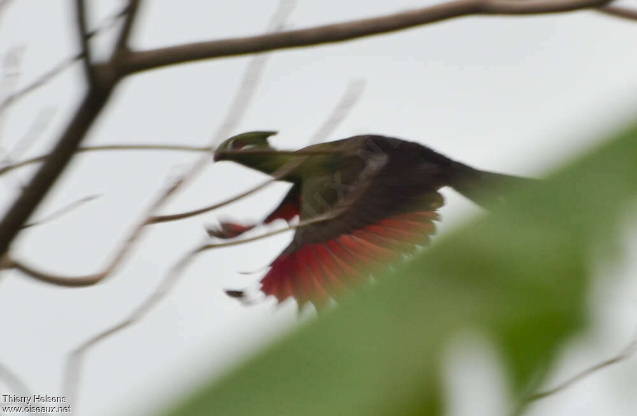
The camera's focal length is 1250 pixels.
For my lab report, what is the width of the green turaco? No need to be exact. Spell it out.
Sixteen centimetres
